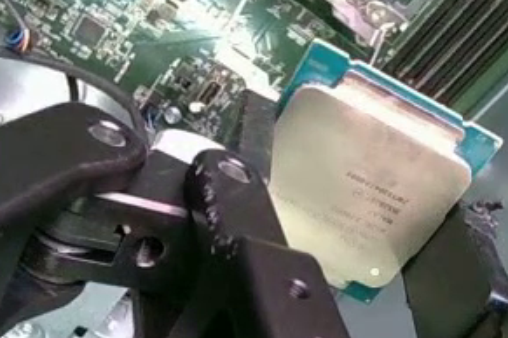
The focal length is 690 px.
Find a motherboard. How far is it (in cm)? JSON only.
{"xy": [49, 0], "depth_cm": 30.3}
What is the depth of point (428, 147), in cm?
13.9
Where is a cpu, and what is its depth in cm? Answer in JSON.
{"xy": [370, 180], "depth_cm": 14.4}
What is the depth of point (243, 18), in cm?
30.7
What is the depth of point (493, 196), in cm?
28.2
